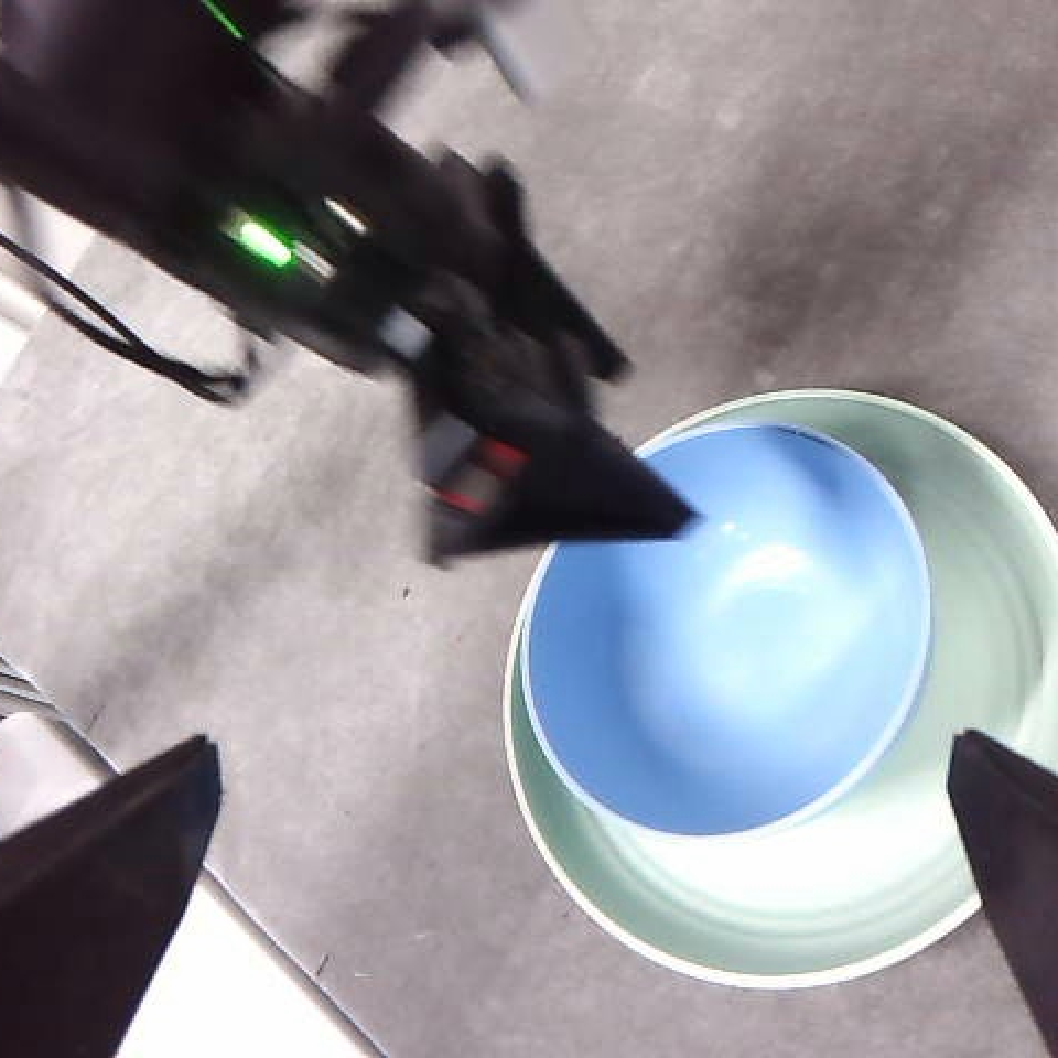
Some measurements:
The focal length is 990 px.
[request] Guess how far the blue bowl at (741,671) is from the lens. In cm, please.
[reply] Measured from the camera, the blue bowl at (741,671) is 35.5 centimetres away.
